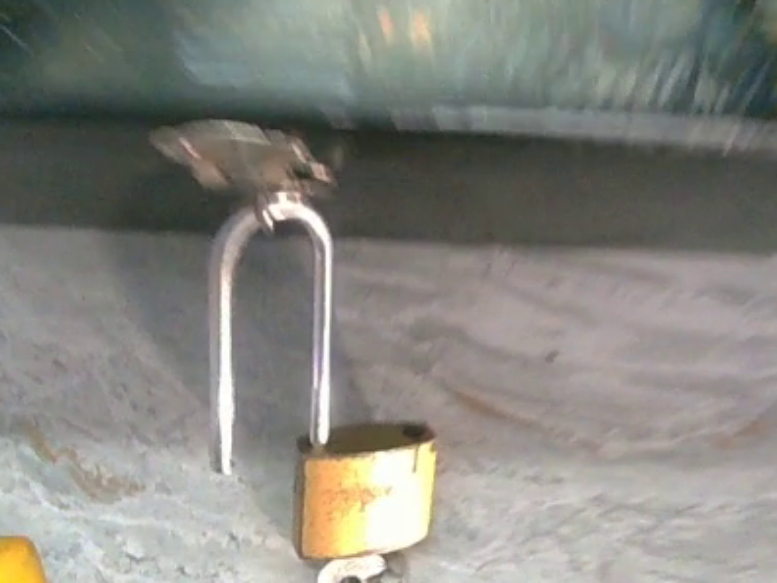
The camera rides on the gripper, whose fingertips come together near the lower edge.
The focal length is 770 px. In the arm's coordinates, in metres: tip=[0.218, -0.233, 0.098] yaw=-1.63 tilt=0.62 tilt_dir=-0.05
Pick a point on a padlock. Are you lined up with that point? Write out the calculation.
Padlock: pixel (360, 489)
Where the gripper would land if lowered straight down: (425, 511)
Gap right in the picture ≈ -0.013 m
Gap up in the picture ≈ 0.005 m
Picture right, in the arm's axes = (cos(yaw), sin(yaw)) = (cos(-1.63), sin(-1.63)) = (-0.059, -0.998)
Picture up, in the arm's axes = (-sin(yaw), cos(yaw)) = (0.998, -0.059)
Move = gap right × picture right + gap up × picture up = -0.013 × (-0.059, -0.998) + 0.005 × (0.998, -0.059) = (0.006, 0.013) m
New position = tip + move = (0.218, -0.233) + (0.006, 0.013) = (0.224, -0.220) m
Length of the move = √(0.006² + 0.013²) = 0.014 m
Lined up (within 0.02 m)? 0.014 < 0.02, so yes
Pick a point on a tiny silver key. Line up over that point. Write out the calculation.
Tiny silver key: pixel (360, 582)
Where the gripper would land if lowered straight down: (425, 511)
Gap right in the picture ≈ -0.015 m
Gap up in the picture ≈ -0.017 m
Picture right, in the arm's axes = (cos(yaw), sin(yaw)) = (cos(-1.63), sin(-1.63)) = (-0.059, -0.998)
Picture up, in the arm's axes = (-sin(yaw), cos(yaw)) = (0.998, -0.059)
Move = gap right × picture right + gap up × picture up = -0.015 × (-0.059, -0.998) + (-0.017) × (0.998, -0.059) = (-0.016, 0.016) m
New position = tip + move = (0.218, -0.233) + (-0.016, 0.016) = (0.202, -0.217) m
Length of the move = √((-0.016)² + 0.016²) = 0.023 m
Lined up before moving (within 0.02 m)? 0.023 ≥ 0.02, so no
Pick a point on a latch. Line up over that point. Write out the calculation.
Latch: pixel (246, 154)
Where the gripper would land if lowered straight down: (425, 511)
Gap right in the picture ≈ -0.026 m
Gap up in the picture ≈ 0.058 m
Picture right, in the arm's axes = (cos(yaw), sin(yaw)) = (cos(-1.63), sin(-1.63)) = (-0.059, -0.998)
Picture up, in the arm's axes = (-sin(yaw), cos(yaw)) = (0.998, -0.059)
Move = gap right × picture right + gap up × picture up = -0.026 × (-0.059, -0.998) + 0.058 × (0.998, -0.059) = (0.059, 0.023) m
New position = tip + move = (0.218, -0.233) + (0.059, 0.023) = (0.277, -0.210) m
Length of the move = √(0.059² + 0.023²) = 0.063 m
Lined up before moving (within 0.02 m)? 0.063 ≥ 0.02, so no
